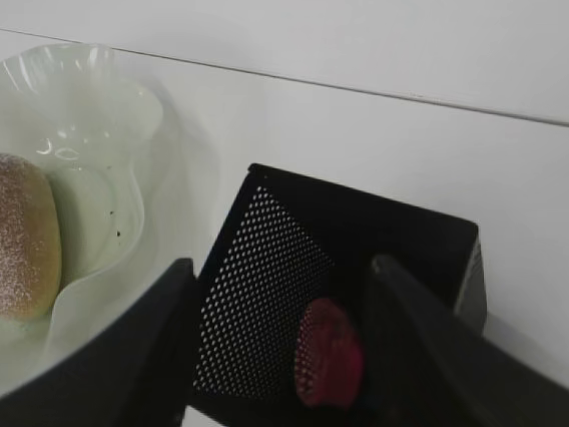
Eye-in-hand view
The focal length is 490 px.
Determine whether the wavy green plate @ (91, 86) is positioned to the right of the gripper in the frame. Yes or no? No
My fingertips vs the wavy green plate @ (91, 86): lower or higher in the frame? Lower
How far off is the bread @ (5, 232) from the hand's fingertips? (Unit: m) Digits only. 0.208
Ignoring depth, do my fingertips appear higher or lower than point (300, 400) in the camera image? Higher
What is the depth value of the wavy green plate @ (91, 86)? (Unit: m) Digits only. 0.331
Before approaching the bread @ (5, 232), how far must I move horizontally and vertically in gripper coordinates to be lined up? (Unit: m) left by 0.144 / down by 0.069
